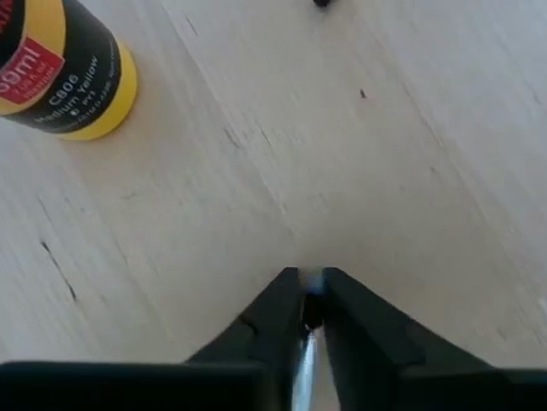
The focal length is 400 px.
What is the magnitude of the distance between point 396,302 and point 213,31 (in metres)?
0.08

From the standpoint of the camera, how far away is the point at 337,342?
85 mm

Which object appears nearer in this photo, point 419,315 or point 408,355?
point 408,355

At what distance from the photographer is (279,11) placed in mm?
101

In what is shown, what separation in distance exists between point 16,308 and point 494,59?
0.462 ft

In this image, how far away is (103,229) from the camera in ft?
0.35

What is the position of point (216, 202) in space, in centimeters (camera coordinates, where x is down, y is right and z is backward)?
(-0.1, -1.5, -10.3)

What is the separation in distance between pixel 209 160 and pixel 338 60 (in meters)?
0.04

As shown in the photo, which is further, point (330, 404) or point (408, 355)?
point (330, 404)

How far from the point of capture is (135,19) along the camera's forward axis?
0.345 ft

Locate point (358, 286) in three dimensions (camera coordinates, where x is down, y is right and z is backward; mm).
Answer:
(19, 20, -92)

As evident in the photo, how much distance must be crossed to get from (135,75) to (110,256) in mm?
48

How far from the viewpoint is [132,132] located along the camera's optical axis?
105 millimetres

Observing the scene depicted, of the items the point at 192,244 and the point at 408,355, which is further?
the point at 192,244

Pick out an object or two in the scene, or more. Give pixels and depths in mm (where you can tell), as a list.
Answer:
- yellow-and-black pot [23,58]: 73 mm
- thin brush [304,382]

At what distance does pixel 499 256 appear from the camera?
0.10 m

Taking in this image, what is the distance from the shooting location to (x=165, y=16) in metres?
0.10

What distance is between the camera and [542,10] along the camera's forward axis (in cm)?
9.5
